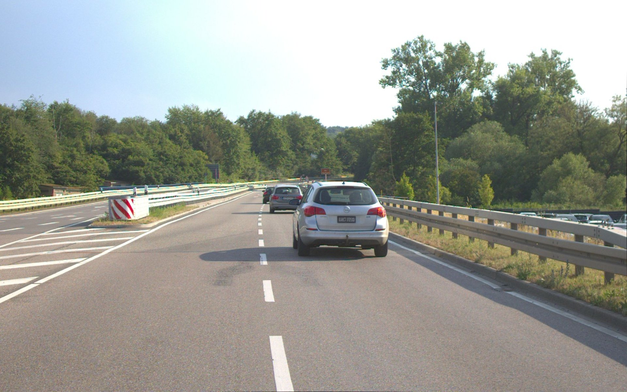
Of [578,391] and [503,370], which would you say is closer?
[578,391]

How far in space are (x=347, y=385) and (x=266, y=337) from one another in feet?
8.45

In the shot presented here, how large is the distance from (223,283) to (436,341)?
6.49 m

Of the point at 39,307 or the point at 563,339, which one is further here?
the point at 39,307

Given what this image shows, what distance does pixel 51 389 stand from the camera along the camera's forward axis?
26.7ft

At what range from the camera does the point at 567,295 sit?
1418 cm

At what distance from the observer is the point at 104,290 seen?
1527 cm

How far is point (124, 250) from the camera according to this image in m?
24.5

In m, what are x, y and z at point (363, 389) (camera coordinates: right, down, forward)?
(0.38, 1.44, 8.20)

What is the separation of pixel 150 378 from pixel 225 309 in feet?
14.9

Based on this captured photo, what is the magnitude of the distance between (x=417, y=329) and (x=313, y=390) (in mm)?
3523

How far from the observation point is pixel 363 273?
18.6 metres

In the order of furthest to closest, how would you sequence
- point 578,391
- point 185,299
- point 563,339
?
point 185,299 → point 563,339 → point 578,391

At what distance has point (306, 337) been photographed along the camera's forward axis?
10.9 metres

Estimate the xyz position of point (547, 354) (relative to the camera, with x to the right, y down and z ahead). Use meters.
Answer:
(2.10, 1.44, 9.99)

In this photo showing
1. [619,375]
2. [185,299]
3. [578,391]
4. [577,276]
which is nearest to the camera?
[578,391]

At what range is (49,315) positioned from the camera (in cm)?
1261

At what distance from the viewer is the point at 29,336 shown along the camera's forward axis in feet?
35.5

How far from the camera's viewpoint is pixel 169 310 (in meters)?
13.1

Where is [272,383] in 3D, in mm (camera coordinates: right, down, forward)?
(-290, 1422, 8356)

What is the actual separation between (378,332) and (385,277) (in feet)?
21.2

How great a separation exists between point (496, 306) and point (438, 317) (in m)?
1.42

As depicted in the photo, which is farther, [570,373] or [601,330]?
[601,330]
